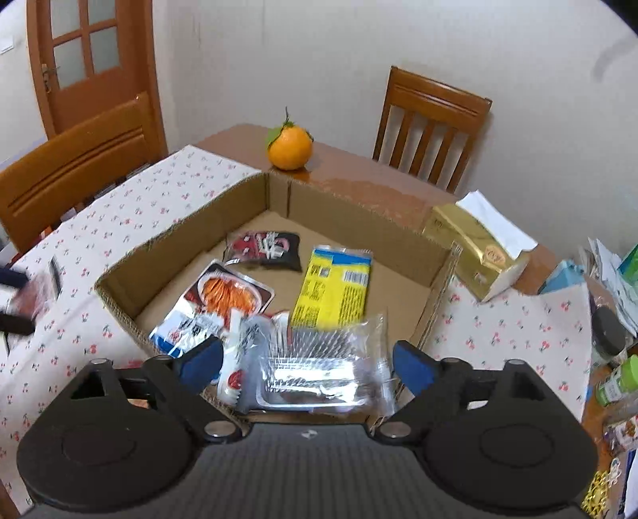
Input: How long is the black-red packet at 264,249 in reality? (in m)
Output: 0.080 m
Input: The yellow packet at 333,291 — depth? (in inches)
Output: 11.4 in
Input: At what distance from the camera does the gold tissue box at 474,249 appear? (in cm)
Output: 32.2 cm
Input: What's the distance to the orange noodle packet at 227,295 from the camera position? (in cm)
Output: 28.9 cm
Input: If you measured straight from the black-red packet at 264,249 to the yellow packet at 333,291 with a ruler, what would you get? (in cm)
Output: 9.0 cm
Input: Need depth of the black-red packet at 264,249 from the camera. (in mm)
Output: 323 mm
